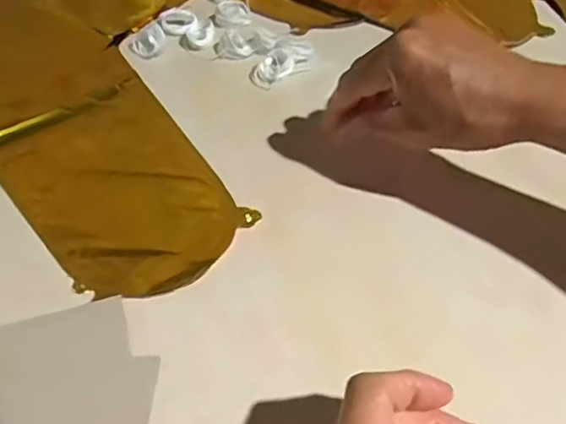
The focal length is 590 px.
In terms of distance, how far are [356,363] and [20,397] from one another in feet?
0.59

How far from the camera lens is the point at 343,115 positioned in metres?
0.40

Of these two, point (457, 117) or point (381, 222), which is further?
point (381, 222)

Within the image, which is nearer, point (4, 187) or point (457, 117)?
point (457, 117)

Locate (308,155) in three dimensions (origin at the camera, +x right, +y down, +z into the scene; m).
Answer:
(0.020, -0.043, 0.451)

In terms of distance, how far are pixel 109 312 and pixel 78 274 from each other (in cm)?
3.8

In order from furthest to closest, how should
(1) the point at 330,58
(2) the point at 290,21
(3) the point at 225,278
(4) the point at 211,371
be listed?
(2) the point at 290,21 → (1) the point at 330,58 → (3) the point at 225,278 → (4) the point at 211,371

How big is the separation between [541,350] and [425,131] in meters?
0.15

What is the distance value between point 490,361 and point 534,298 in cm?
5.3

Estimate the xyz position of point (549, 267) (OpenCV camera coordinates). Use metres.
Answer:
(0.187, 0.039, 0.415)

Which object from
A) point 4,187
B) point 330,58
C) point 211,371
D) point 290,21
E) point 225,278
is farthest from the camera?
point 290,21

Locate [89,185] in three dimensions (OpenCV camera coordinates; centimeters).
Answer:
(-13.6, -1.9, 41.6)

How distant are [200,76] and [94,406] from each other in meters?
0.30

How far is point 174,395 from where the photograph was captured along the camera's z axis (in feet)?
1.02

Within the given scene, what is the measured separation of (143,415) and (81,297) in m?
0.09

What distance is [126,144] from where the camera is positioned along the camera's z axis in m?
0.45

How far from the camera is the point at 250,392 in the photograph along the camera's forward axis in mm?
317

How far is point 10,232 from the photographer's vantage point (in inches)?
15.29

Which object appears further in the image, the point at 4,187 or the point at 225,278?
the point at 4,187

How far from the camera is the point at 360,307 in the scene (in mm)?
357

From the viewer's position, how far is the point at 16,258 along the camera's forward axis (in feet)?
1.23

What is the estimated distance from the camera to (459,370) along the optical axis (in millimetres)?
339

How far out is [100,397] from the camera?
31.3cm
